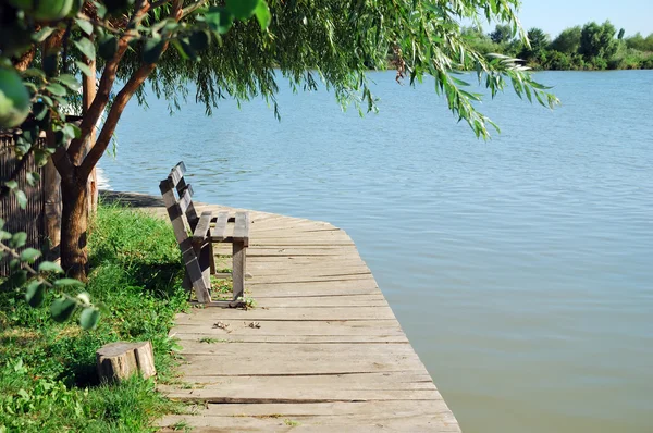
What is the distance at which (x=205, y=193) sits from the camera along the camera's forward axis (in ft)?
54.9

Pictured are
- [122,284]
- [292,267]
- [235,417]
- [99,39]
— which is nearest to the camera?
[99,39]

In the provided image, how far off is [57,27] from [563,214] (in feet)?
43.6

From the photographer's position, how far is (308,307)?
621cm

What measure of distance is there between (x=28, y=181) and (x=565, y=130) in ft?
92.4

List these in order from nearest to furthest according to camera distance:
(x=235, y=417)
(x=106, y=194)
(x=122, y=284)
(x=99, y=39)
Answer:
1. (x=99, y=39)
2. (x=235, y=417)
3. (x=122, y=284)
4. (x=106, y=194)

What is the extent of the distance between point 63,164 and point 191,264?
1162 mm

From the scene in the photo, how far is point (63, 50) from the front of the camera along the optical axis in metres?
1.45

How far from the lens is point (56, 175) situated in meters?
6.54

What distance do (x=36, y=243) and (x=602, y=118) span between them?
2945 centimetres

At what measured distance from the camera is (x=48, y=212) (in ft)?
21.7

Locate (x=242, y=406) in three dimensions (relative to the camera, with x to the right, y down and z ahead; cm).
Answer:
(-45, 102, 429)

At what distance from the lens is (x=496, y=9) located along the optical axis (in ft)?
22.7

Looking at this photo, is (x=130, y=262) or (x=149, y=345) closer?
(x=149, y=345)

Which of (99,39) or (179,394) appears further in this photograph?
(179,394)

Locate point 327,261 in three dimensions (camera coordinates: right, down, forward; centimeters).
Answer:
(1, 44, 784)

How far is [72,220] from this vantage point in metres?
6.02

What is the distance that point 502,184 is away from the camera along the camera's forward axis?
16812mm

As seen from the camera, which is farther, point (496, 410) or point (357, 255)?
point (357, 255)

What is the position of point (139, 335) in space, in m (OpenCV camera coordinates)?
(-1.23, 0.78, 5.26)

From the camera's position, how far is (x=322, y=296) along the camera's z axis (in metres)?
6.54

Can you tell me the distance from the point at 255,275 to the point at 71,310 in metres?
6.11

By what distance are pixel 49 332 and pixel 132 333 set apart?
0.52m
